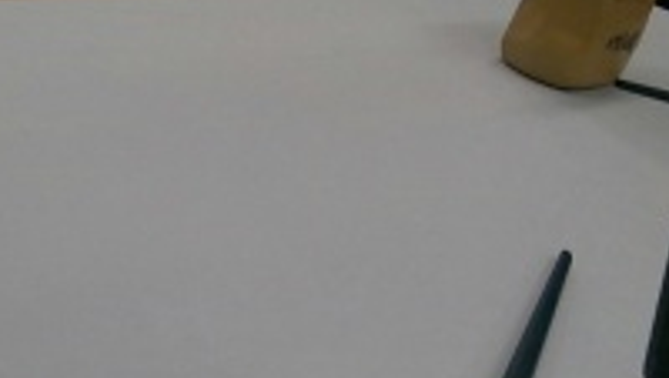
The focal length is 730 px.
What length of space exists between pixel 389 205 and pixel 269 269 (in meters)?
0.076

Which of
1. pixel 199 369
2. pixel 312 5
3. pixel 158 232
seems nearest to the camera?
pixel 199 369

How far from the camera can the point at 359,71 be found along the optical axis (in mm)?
438

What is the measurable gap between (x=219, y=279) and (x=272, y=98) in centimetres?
15.5

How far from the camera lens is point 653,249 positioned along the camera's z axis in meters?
0.332

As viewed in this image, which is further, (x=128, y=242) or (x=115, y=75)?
(x=115, y=75)

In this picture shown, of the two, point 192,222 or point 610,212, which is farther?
point 610,212

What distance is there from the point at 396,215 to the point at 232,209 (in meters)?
0.069

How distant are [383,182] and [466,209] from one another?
1.46 inches

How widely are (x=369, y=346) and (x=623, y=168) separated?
0.221 m

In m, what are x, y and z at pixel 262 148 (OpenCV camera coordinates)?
(-0.033, -0.018, 0.331)

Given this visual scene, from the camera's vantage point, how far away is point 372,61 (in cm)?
45.7

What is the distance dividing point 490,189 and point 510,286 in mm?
74

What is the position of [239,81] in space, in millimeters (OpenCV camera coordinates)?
(-52, -57, 388)

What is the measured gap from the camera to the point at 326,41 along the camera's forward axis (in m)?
0.471

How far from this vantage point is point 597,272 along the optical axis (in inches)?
12.00

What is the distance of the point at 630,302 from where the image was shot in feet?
0.956

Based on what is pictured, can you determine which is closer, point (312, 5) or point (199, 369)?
point (199, 369)

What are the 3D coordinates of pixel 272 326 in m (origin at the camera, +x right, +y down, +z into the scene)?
(-0.020, 0.044, 0.230)

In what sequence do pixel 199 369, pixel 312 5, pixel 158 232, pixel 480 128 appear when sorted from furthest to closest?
1. pixel 312 5
2. pixel 480 128
3. pixel 158 232
4. pixel 199 369

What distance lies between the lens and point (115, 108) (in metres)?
0.330

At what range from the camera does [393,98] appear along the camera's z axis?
1.363ft

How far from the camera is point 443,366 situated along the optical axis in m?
0.234
